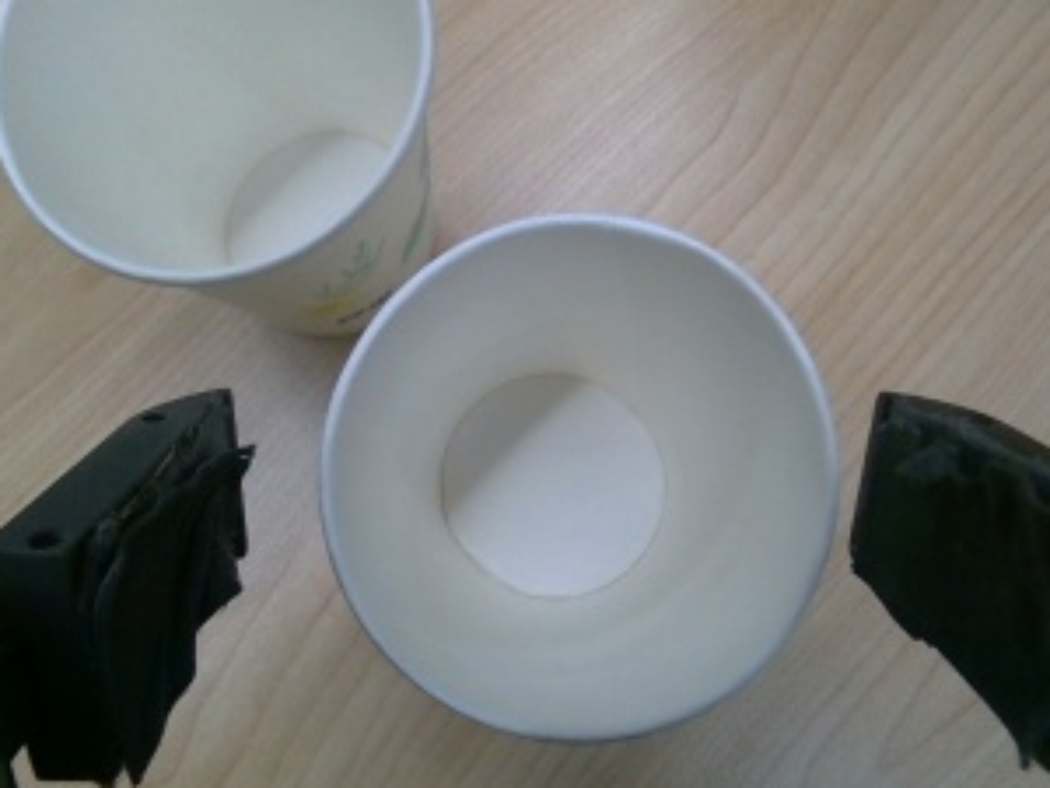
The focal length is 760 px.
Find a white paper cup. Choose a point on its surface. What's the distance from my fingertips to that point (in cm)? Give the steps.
Where the fingertips would meet: pixel (539, 434), depth ≈ 11.2 cm
White paper cup: pixel (582, 450), depth ≈ 18.3 cm
Forward = object depth − fingertip depth = 18.3 − 11.2 = 7.1 cm
Right of the fingertips ≈ 1.7 cm
Down from the fingertips ≈ 0.5 cm
Total distance = √(forward² + right² + down²) = √(7.1² + 1.7² + 0.5²) = 7.3 cm
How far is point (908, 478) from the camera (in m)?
0.087
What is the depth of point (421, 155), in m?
0.126
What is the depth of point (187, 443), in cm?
8.3
